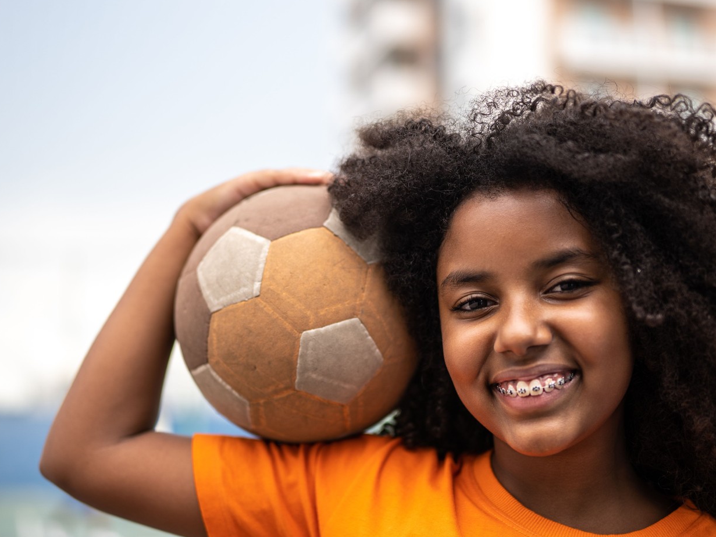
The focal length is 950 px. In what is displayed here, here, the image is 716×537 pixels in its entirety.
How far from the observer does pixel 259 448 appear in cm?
168

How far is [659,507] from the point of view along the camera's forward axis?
1.58m

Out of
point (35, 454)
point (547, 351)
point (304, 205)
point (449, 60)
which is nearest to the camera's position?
point (547, 351)

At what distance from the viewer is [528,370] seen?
1418 mm

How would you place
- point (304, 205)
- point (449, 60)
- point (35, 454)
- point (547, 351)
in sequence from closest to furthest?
1. point (547, 351)
2. point (304, 205)
3. point (35, 454)
4. point (449, 60)

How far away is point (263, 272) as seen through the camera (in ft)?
5.36

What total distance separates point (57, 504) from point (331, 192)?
16.2 m

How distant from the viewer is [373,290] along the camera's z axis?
1.64 metres

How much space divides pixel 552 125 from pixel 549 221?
0.18 meters

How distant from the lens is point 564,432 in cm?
141

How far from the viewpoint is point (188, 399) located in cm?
1412

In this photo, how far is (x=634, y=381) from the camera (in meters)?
1.61

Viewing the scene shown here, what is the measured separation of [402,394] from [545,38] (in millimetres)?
28008

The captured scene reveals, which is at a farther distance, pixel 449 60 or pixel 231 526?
pixel 449 60

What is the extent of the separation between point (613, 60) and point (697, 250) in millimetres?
27970

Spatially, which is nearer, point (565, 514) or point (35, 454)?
point (565, 514)

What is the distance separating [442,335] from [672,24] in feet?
99.3

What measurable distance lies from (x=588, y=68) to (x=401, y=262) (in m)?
27.1

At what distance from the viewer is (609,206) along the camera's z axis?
148 centimetres

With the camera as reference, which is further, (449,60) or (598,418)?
(449,60)

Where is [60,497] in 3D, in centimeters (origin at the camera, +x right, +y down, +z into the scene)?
(-589, 453, 1869)

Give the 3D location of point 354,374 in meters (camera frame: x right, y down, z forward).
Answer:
(-0.01, 0.18, 1.62)

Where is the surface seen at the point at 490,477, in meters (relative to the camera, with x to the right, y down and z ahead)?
(0.23, 0.36, 1.60)
